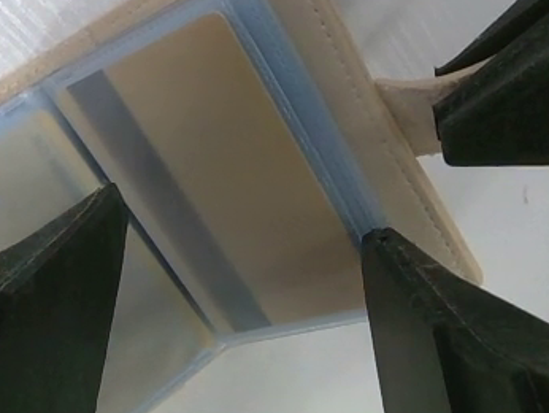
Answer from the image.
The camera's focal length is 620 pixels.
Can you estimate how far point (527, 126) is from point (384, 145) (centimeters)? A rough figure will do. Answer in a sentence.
The distance is about 3 cm.
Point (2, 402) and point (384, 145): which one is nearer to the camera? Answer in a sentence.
That's point (2, 402).
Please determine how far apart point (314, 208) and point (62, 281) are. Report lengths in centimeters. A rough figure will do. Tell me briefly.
Best guess: 6 cm.
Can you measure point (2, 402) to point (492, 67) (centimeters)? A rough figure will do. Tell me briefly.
Roughly 9 cm in a straight line.
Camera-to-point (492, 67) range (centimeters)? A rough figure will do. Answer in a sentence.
It's roughly 11 cm from the lens.
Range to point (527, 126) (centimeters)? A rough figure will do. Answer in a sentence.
That's 11 cm.
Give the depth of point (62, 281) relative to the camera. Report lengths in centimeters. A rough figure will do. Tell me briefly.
Somewhere near 11 cm.
